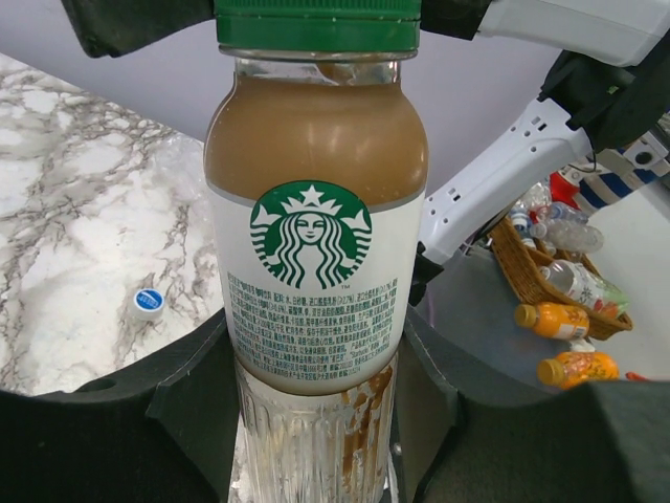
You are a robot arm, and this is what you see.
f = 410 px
camera range to point x=113, y=293: 41.4 centimetres
point x=315, y=36 range from camera: 7.1 centimetres
estimated depth of point x=287, y=56: 7.3 centimetres
